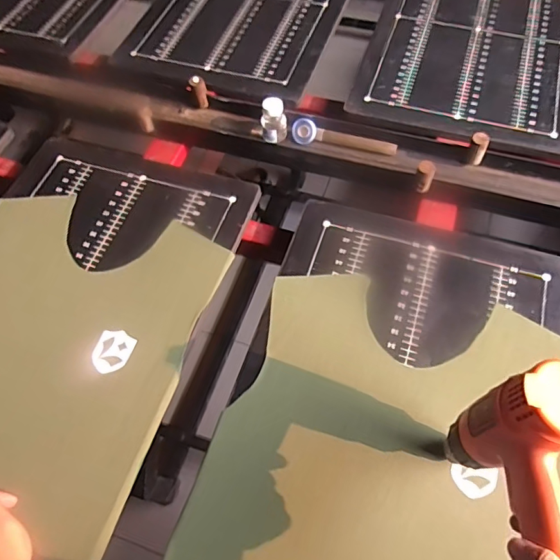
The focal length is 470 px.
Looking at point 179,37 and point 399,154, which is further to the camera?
point 179,37

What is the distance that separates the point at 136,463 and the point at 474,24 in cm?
94.8

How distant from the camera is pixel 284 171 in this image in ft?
5.52

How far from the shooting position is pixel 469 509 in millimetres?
512

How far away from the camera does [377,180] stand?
107.5cm

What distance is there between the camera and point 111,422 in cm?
60.2

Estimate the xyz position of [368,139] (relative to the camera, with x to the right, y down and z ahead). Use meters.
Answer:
(0.144, -0.229, 0.749)

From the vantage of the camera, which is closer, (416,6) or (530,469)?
(530,469)

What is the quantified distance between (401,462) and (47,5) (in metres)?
1.10

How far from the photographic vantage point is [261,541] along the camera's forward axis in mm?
525

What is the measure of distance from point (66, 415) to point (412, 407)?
0.43 metres

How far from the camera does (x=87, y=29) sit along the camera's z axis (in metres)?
0.96

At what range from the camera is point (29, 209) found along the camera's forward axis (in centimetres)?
74.8

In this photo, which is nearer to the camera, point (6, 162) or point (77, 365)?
point (77, 365)

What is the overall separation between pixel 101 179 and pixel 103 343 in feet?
0.94

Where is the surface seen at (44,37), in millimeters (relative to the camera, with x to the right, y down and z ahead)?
(-469, -485, 953)

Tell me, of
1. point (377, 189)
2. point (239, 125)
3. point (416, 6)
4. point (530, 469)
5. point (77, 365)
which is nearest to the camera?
point (530, 469)

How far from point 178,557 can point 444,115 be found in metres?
0.75

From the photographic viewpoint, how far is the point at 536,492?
0.35 metres

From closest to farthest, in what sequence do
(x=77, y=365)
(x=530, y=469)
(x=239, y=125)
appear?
(x=530, y=469), (x=77, y=365), (x=239, y=125)

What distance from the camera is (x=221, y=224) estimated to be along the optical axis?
71.7 centimetres

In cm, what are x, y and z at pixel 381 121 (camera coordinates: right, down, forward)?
(17.5, -27.2, 79.1)

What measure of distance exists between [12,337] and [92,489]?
249 mm
